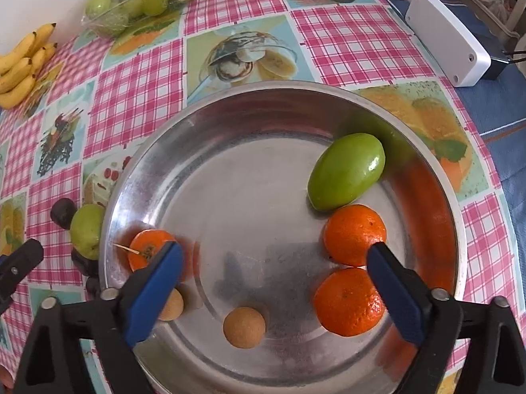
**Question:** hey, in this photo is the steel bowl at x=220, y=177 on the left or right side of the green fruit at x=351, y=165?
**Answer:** left

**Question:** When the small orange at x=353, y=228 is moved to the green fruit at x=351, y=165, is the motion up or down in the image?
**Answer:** up

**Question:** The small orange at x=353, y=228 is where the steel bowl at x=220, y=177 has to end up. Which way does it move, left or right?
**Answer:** right

